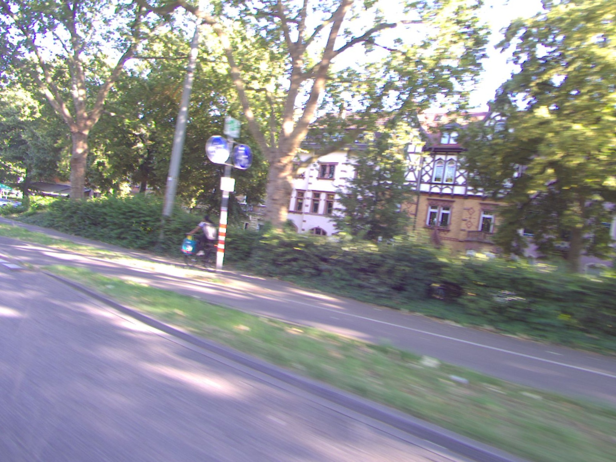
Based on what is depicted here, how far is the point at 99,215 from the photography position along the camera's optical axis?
17.4 m

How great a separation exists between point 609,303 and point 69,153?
26525mm

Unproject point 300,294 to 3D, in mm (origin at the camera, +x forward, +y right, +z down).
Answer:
(9061, -157, 1467)

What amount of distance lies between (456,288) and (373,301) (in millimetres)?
2152

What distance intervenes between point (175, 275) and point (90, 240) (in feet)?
29.4

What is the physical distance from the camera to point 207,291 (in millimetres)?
8015

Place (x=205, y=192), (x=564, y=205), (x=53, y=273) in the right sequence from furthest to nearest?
(x=205, y=192) > (x=564, y=205) > (x=53, y=273)

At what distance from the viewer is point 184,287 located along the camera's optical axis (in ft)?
27.2

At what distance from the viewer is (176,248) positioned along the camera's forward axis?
46.3 ft

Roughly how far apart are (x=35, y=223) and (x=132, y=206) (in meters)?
8.93

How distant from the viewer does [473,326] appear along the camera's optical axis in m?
7.72

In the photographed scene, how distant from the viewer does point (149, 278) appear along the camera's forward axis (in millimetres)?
9012

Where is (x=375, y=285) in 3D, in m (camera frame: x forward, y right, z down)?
(9.29, 1.67, 1.31)

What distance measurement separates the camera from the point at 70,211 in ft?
61.0

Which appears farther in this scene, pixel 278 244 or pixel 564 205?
pixel 564 205

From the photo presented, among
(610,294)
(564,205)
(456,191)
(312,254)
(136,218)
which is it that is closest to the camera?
(610,294)

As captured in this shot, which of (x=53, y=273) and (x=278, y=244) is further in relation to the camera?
(x=278, y=244)

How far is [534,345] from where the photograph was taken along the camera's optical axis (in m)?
6.72

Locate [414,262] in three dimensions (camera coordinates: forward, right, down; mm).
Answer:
(8802, 2515, 708)

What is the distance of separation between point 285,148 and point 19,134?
4414cm

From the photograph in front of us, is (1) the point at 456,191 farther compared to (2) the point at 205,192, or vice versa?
(1) the point at 456,191

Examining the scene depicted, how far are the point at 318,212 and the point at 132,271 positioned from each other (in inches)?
1202

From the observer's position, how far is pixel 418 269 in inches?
340
